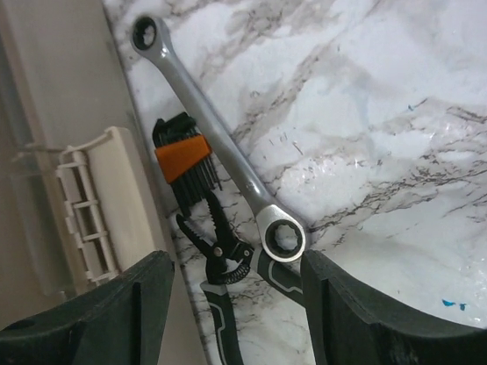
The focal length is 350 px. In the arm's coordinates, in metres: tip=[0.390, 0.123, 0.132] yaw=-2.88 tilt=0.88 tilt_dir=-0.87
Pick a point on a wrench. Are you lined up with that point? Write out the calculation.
Wrench: pixel (152, 43)
Going straight down, the gripper lands at: (313, 225)
Gap right in the image ≈ -0.133 m
Gap up in the image ≈ 0.145 m
Image right, in the arm's axes = (cos(yaw), sin(yaw)) = (cos(-2.88), sin(-2.88)) = (-0.966, -0.259)
Image up, in the arm's axes = (-sin(yaw), cos(yaw)) = (0.259, -0.966)
Move = gap right × image right + gap up × image up = -0.133 × (-0.966, -0.259) + 0.145 × (0.259, -0.966) = (0.166, -0.106) m
Target = tip + move = (0.390, 0.123) + (0.166, -0.106) = (0.556, 0.017) m
Length of the move = √(0.166² + (-0.106)²) = 0.197 m
Lined up (within 0.02 m)? 0.197 ≥ 0.02, so no
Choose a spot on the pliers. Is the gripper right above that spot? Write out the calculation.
Pliers: pixel (229, 247)
Going straight down, the gripper lands at: (313, 225)
Gap right in the image ≈ -0.066 m
Gap up in the image ≈ -0.021 m
Image right, in the arm's axes = (cos(yaw), sin(yaw)) = (cos(-2.88), sin(-2.88)) = (-0.966, -0.259)
Image up, in the arm's axes = (-sin(yaw), cos(yaw)) = (0.259, -0.966)
Move = gap right × image right + gap up × image up = -0.066 × (-0.966, -0.259) + (-0.021) × (0.259, -0.966) = (0.058, 0.037) m
Target = tip + move = (0.390, 0.123) + (0.058, 0.037) = (0.448, 0.160) m
Length of the move = √(0.058² + 0.037²) = 0.069 m
Lined up (within 0.02 m)? 0.069 ≥ 0.02, so no
